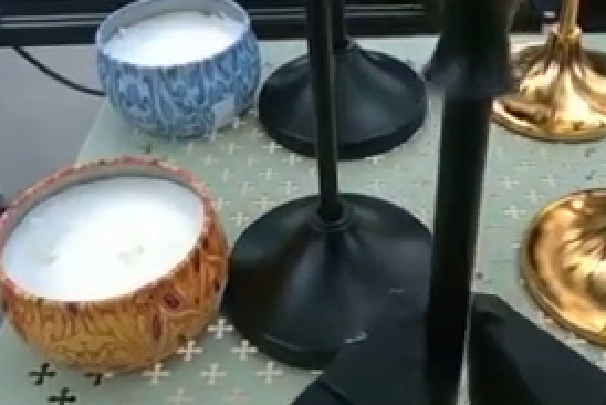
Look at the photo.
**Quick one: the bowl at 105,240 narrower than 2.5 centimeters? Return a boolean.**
False

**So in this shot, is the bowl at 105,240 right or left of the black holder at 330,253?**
Left

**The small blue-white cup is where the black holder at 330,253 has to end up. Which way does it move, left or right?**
Left

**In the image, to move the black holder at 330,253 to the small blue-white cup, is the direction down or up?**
Up

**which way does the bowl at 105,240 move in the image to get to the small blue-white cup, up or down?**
Up

